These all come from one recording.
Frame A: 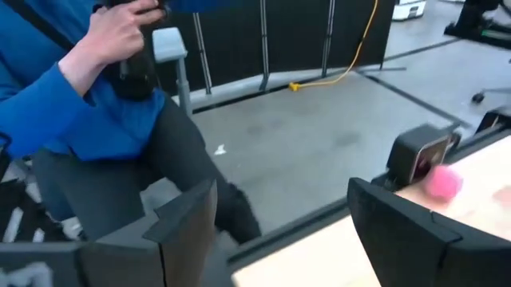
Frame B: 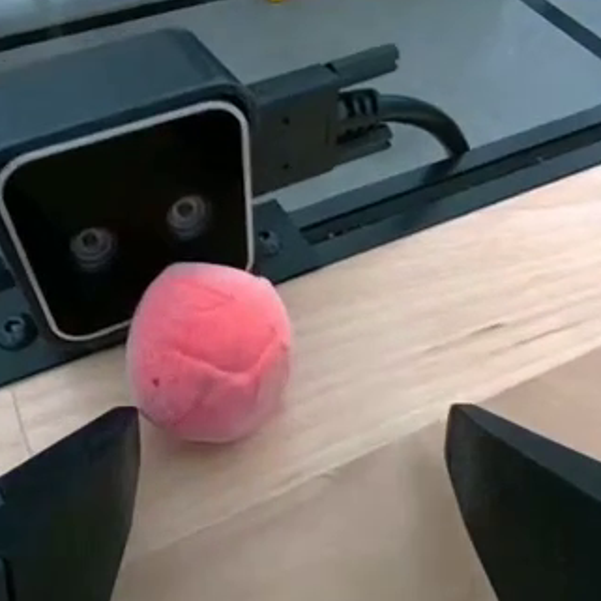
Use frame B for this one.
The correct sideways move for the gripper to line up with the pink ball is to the left.
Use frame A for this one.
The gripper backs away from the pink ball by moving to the left.
